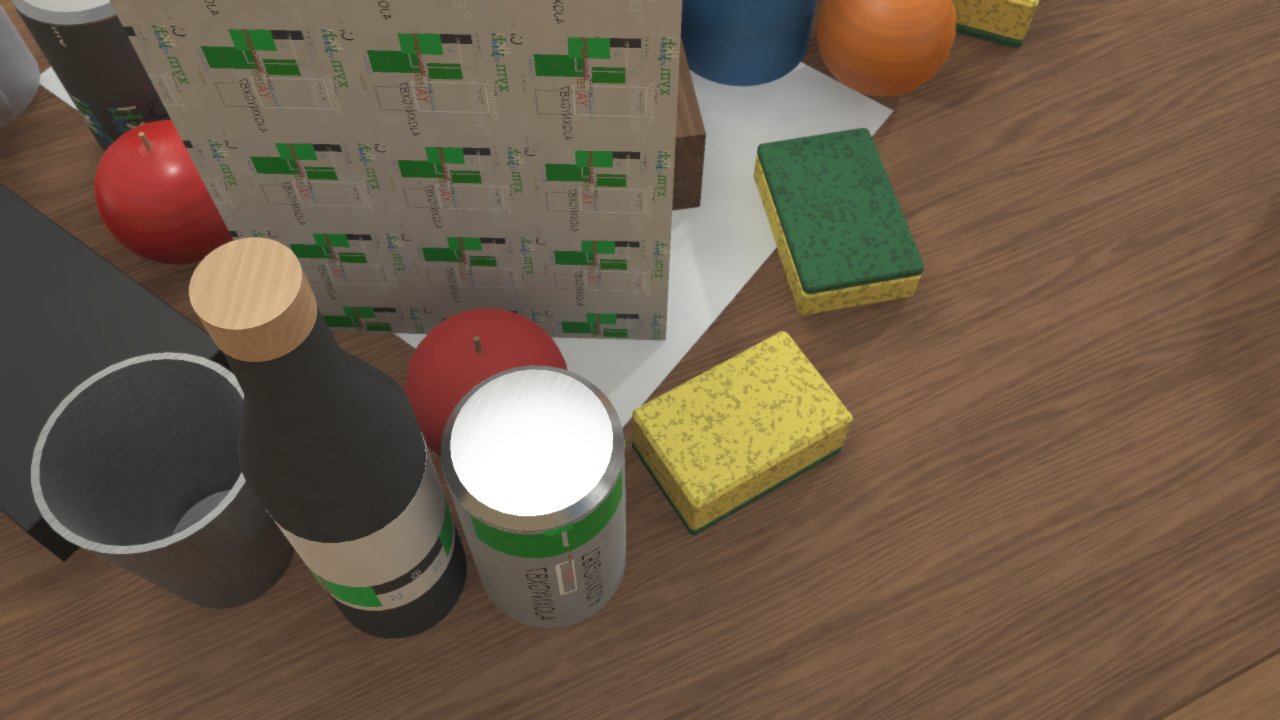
The real-world distance between the bottle at 331,446 and the cup at 160,480 is approximately 0.180 m.
The real-world distance between pixel 454,384 and the sponge at 739,431 is approximately 0.127 m.
The real-world distance between pixel 394,232 and pixel 224,590 is approximately 0.167 m.
The real-world distance between pixel 65,551 and pixel 903,302 is approximately 0.415 m.
The real-world distance between pixel 289,555 and pixel 662,286 is approximately 0.207 m.
From where the picture was taken, the cup at 160,480 is about 0.488 m away.
Pixel 289,555 is at a depth of 0.500 m.
